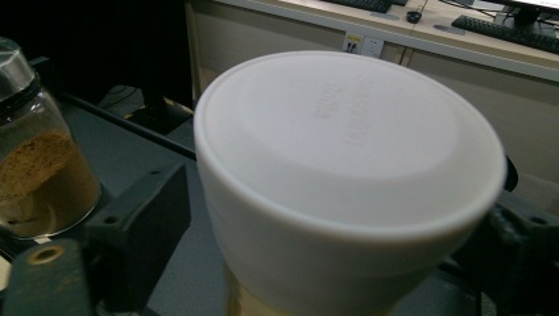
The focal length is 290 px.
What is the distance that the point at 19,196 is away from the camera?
15.1 centimetres

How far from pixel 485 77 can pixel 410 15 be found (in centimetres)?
43.9

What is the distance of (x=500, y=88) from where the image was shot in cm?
121.0

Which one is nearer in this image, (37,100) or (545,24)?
(37,100)

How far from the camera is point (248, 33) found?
4.907 feet

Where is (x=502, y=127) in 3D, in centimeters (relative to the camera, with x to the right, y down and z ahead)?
(102.3, -14.0, 129.9)

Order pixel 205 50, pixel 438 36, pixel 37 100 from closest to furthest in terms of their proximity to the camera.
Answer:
pixel 37 100 < pixel 438 36 < pixel 205 50

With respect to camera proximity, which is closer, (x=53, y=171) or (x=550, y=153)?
(x=53, y=171)

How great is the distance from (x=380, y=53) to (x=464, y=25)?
402 millimetres

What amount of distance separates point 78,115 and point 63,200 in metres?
0.126

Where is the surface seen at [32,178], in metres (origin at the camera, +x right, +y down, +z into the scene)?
(-0.130, 0.011, 0.150)

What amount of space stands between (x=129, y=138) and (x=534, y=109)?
1558mm

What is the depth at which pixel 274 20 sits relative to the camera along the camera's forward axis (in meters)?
1.398

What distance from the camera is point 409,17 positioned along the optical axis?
4.309 feet

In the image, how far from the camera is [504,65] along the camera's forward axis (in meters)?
1.144

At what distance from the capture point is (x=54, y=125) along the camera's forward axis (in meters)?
0.151

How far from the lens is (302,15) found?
1.326m

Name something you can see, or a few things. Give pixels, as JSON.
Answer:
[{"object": "white lid", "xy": [350, 152]}]
